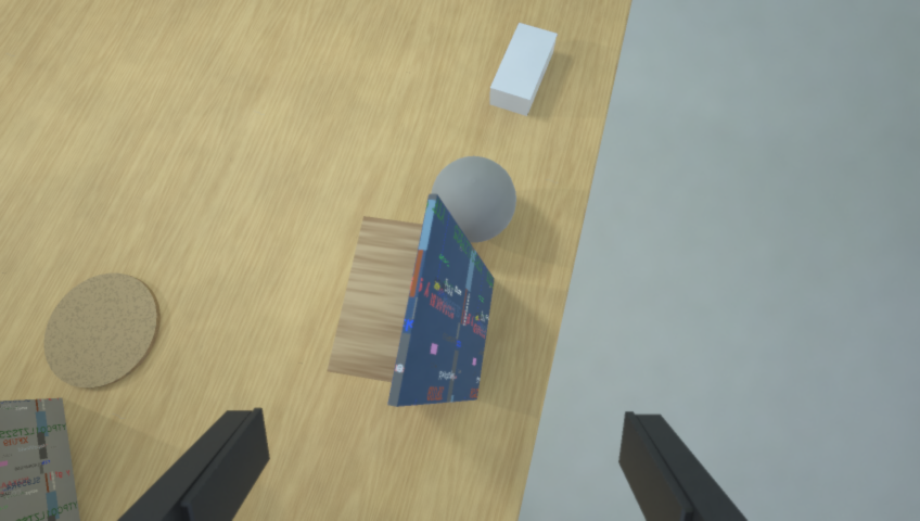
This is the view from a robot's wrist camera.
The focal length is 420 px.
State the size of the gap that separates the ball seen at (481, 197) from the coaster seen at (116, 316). Roughly 22.3 cm.
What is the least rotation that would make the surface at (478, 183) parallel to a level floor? Roughly 9 deg.
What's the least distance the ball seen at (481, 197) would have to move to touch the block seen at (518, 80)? Roughly 6.9 cm.
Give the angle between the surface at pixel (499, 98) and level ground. Roughly 90 deg.
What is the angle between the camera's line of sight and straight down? Roughly 16 deg.
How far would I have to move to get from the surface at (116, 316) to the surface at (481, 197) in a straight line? Roughly 28.9 cm.
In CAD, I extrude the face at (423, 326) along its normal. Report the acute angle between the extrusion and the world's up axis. Roughly 78 deg.
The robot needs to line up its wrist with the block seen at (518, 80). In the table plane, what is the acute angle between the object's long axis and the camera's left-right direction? Roughly 68 deg.
